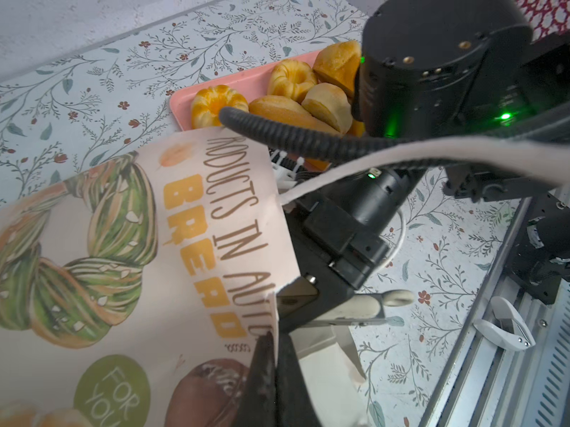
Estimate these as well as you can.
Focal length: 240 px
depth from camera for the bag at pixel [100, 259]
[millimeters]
The bag at pixel [100, 259] sits 113 millimeters from the camera.
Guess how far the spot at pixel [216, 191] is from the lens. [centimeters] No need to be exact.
The z-distance from the camera to the spot at pixel [216, 191] is 11 centimeters.
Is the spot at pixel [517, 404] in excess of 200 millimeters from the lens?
yep
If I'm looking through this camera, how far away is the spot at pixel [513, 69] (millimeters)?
From the viewpoint of this photo, the spot at pixel [513, 69] is 120 millimeters away.
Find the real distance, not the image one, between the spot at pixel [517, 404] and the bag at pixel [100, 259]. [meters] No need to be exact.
The distance separating the spot at pixel [517, 404] and the bag at pixel [100, 259] is roughly 0.46 meters.
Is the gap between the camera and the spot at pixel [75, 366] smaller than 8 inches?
yep
